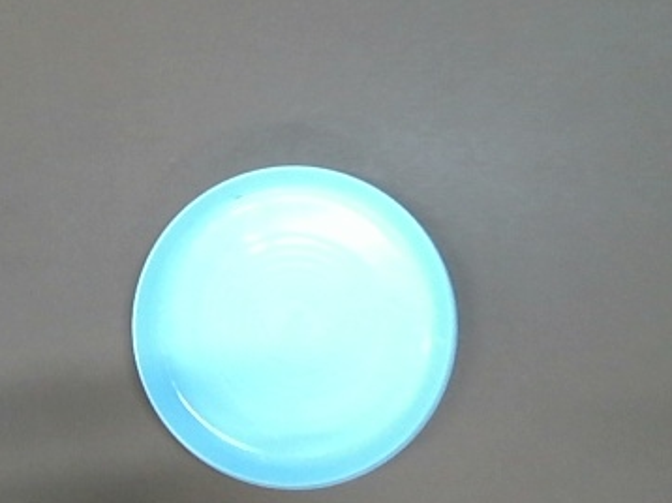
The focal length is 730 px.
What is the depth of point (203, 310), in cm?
42.4
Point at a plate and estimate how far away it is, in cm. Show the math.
Location: (295, 314)
Endpoints: (134, 326), (457, 326)
Apparent size = 457 − 134 = 323 px
Physical size ≈ 18.3 cm
Distance = focal length × physical size ÷ apparent size = 730 × 18.3 ÷ 323 = 41.4 cm
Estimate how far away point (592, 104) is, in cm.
41.7
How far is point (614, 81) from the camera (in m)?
0.415
